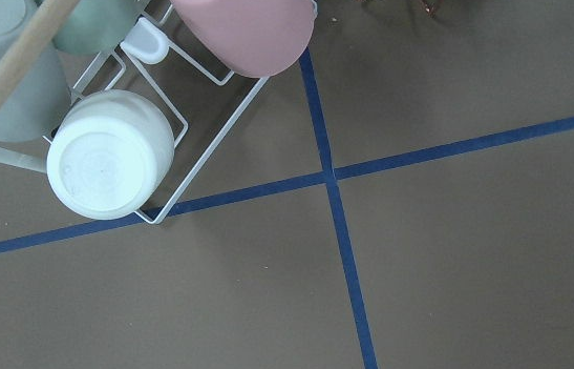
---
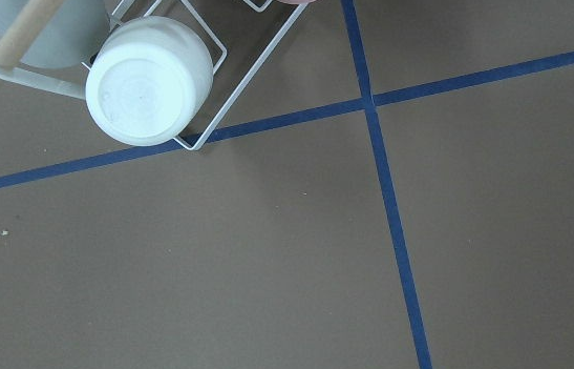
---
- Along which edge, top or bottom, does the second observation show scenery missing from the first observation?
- bottom
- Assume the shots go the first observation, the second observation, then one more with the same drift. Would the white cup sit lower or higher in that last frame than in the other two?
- higher
